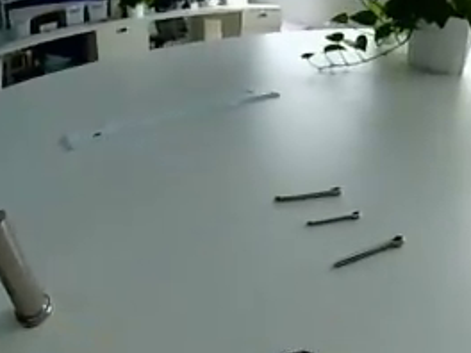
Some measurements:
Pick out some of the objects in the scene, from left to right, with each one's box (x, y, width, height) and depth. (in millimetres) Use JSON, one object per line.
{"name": "white storage bin", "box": [64, 2, 23, 25], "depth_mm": 3974}
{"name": "white cabinet", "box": [95, 20, 55, 41], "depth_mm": 2497}
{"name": "white cabinet", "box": [241, 9, 41, 25], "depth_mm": 2908}

